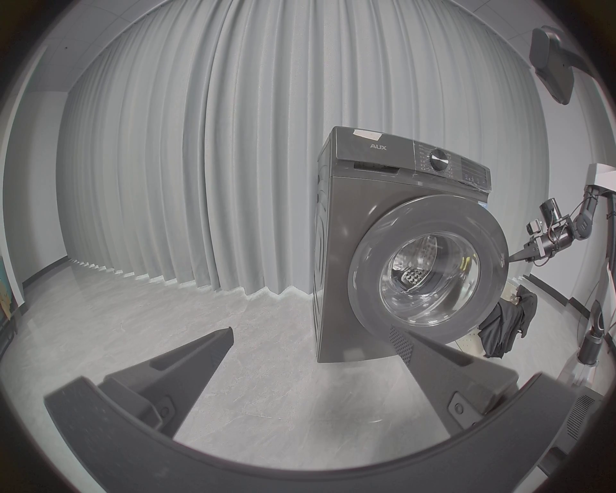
Prompt: If you measured straight from the spot at [181, 286] to the spot at [193, 141] with a ruler, what would you get? Roughly is fine. Spell it out.
Response: One hundred four centimetres.

Prompt: Compute the depth of the spot at [206, 204] in camera coordinates. Roughly is fine. Spell it out.
Response: Eighty-nine centimetres.

Prompt: How much more distant from the viewpoint is the spot at [281, 254] than the spot at [368, 308]? Roughly is fine. Spell it out.
Response: Fifty-four centimetres.

Prompt: Can you measure the spot at [206, 204] to the spot at [312, 225]? Roughly is fine. Spell it out.
Response: Sixty-five centimetres.

Prompt: delta depth the spot at [181, 286] vs the spot at [193, 141]? Roughly is fine. Spell it out.
Response: Thirty-three centimetres.

Prompt: I need the actual distance from the spot at [368, 308] to the spot at [281, 254], not the on-screen one. Roughly is fine. Spell it out.
Response: Sixty-six centimetres.

